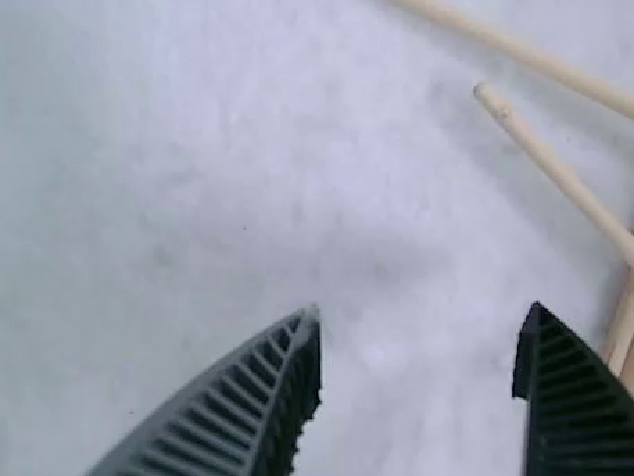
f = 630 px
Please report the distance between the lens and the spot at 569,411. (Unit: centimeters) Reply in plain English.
The spot at 569,411 sits about 9.9 cm away.
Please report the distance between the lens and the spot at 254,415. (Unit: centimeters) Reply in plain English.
The spot at 254,415 sits about 10.2 cm away.
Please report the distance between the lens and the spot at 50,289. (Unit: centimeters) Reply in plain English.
The spot at 50,289 sits about 16.4 cm away.
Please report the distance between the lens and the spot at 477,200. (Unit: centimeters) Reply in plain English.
The spot at 477,200 sits about 15.1 cm away.
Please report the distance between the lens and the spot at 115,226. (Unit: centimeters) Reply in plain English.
The spot at 115,226 sits about 16.1 cm away.
